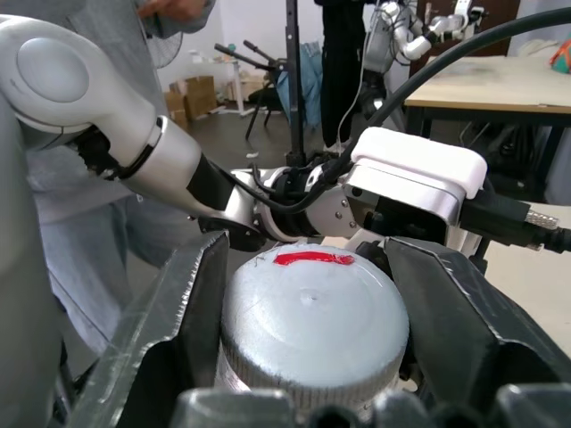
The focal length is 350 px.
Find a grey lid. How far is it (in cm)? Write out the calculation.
Position in the image: (314, 329)
Opposite edges: (222, 325), (408, 325)
Size in the image = 408 - 222 = 186 px
Actual size ~ 4.2 cm
Depth = focal length * actual size / size in the image = 350 * 4.2 / 186 = 7.9 cm
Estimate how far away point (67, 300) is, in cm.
73.6
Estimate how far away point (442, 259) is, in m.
0.076
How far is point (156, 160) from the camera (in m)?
0.275
